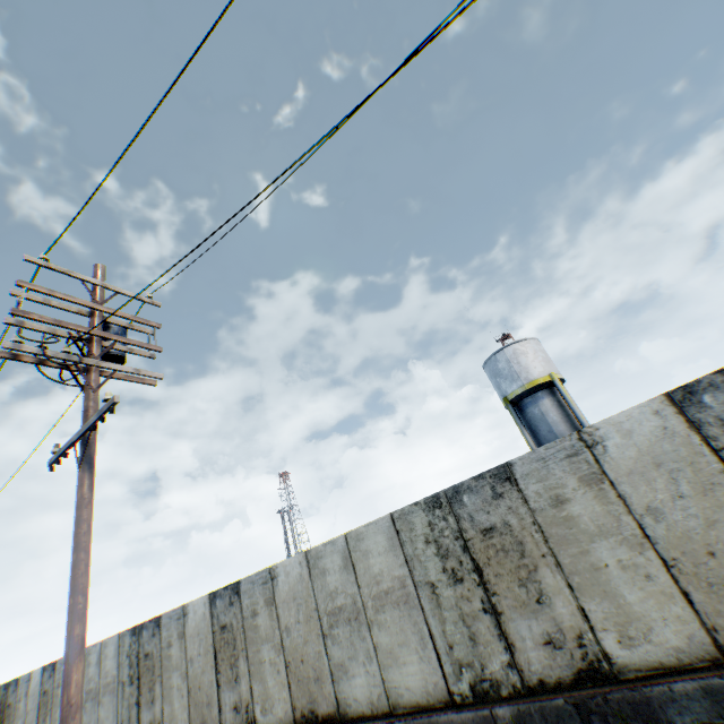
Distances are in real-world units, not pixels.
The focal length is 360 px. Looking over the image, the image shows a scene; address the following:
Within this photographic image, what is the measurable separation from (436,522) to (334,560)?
8.29ft

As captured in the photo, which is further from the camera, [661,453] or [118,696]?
[118,696]

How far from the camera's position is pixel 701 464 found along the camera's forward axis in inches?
185

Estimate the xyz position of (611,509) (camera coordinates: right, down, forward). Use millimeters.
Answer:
(3534, 2092, 5129)

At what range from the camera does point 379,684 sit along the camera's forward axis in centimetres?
641

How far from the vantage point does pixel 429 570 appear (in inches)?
252

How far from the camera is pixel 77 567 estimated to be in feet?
15.7

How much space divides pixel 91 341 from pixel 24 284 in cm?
129

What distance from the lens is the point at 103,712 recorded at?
11.0 m

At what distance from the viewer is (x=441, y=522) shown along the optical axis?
6.47m

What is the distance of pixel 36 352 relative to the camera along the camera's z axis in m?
5.69

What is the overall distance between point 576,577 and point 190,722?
9.92 metres

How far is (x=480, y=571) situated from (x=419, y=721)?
260 centimetres

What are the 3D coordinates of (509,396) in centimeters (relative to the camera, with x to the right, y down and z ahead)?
(957, 224, 2347)

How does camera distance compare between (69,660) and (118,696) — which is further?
(118,696)

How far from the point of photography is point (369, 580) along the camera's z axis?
7.01 m

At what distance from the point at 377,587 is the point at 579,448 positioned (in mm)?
4454

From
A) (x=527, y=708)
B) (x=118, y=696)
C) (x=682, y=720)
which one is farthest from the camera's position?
(x=118, y=696)

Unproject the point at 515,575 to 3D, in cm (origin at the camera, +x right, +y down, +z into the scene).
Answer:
(238, 331, 561)

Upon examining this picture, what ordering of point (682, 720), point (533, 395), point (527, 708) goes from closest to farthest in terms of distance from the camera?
point (682, 720) < point (527, 708) < point (533, 395)

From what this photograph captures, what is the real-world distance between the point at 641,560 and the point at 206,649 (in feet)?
32.5

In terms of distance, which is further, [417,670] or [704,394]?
[417,670]

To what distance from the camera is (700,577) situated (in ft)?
14.6
